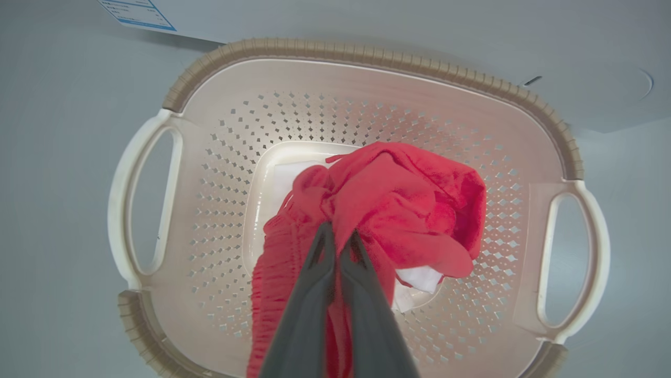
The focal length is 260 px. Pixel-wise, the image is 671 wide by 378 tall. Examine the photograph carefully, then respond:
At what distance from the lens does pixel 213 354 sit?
0.520ft

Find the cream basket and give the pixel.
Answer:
(367, 58)

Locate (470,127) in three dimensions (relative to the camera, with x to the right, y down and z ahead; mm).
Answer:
(102, -55, 192)

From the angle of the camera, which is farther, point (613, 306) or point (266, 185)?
point (613, 306)

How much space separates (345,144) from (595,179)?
35.7cm

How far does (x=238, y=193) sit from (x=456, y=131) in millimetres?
195

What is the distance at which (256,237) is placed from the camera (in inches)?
9.94

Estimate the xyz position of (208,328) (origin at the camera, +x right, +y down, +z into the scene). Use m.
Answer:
(-0.088, 0.089, 0.174)

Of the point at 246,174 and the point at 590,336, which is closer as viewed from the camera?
the point at 246,174

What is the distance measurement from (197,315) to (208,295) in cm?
2.0

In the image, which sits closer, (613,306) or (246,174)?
(246,174)

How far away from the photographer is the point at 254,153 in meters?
0.24

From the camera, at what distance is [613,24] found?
165 millimetres

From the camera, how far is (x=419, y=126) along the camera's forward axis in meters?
0.22

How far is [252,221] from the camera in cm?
25.1

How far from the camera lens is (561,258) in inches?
13.14

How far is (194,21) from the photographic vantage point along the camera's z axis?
224 millimetres

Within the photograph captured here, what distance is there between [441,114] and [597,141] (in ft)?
1.00
